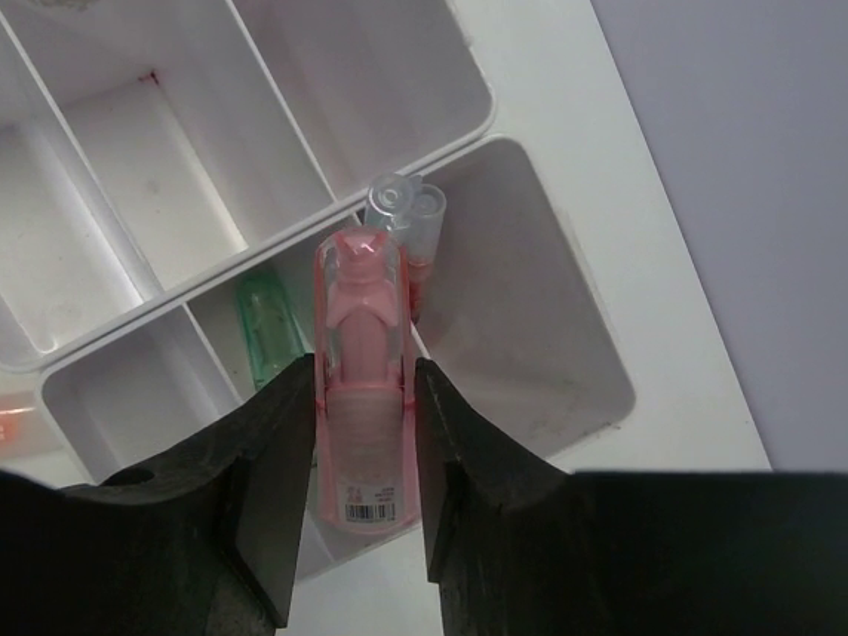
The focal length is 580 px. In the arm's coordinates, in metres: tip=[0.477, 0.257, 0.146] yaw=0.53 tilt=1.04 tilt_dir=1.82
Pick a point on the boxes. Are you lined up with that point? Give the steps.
Boxes: pixel (331, 51)
Spot straight below the gripper: (363, 373)
Gap right in the image ≈ 0.007 m, ignoring height (the point only appears left of the landing spot because of the viewpoint)
Gap up in the image ≈ 0.112 m
Image right, in the arm's axes = (cos(yaw), sin(yaw)) = (cos(0.53), sin(0.53)) = (0.863, 0.506)
Image up, in the arm's axes = (-sin(yaw), cos(yaw)) = (-0.506, 0.863)
Move = gap right × image right + gap up × image up = 0.007 × (0.863, 0.506) + 0.112 × (-0.506, 0.863) = (-0.051, 0.100) m
Target = tip + move = (0.477, 0.257) + (-0.051, 0.100) = (0.426, 0.357) m
Length of the move = √((-0.051)² + 0.100²) = 0.112 m
Lined up (within 0.02 m)? 0.112 ≥ 0.02, so no
